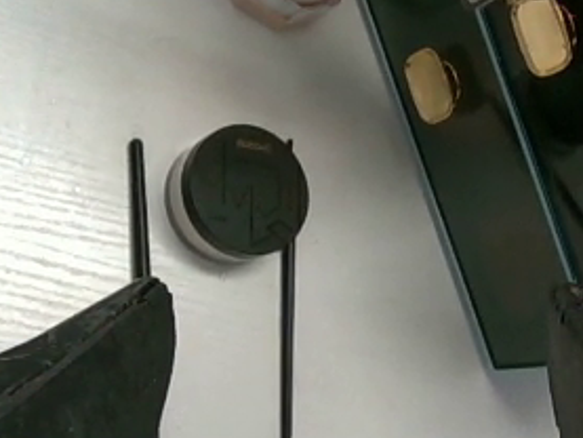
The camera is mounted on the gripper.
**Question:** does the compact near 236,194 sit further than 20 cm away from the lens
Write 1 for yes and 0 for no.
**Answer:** 1

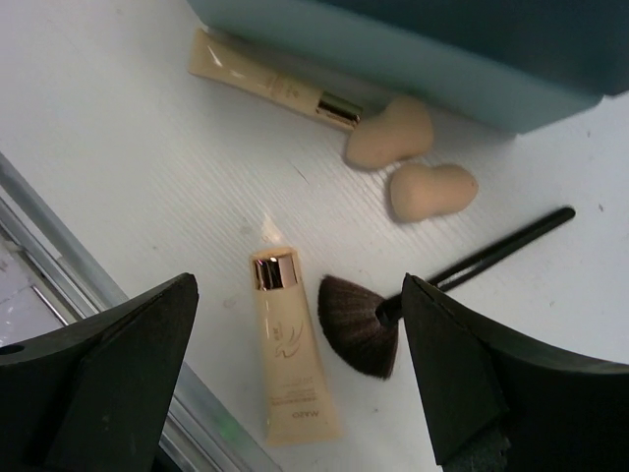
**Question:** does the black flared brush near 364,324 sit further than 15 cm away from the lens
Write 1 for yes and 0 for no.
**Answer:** 1

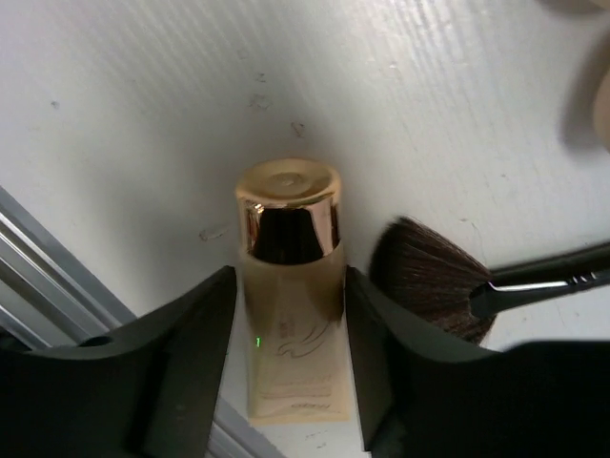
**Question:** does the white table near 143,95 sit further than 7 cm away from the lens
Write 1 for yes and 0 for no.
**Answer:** 1

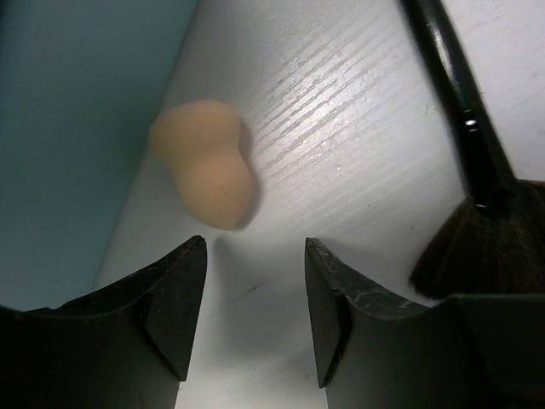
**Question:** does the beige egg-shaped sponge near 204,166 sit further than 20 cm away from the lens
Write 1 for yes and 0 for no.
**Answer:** 0

